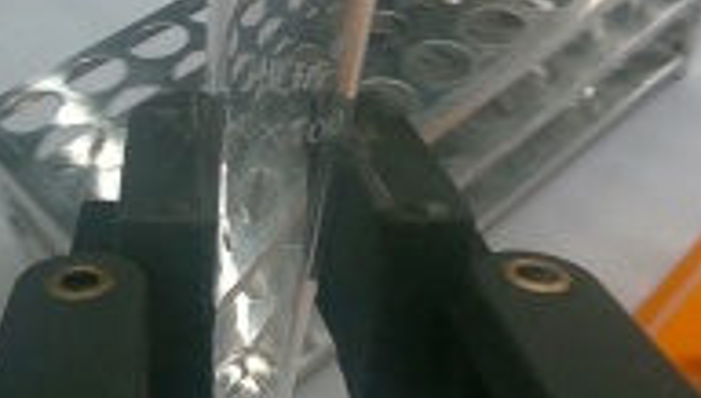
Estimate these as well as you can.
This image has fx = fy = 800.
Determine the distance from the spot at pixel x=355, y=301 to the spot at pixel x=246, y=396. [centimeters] 2.5 cm
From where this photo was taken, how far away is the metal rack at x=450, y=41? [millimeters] 235 mm
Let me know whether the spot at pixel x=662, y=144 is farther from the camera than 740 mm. no
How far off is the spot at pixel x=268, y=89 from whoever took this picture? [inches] 3.0 in
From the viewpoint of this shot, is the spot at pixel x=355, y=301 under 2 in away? no
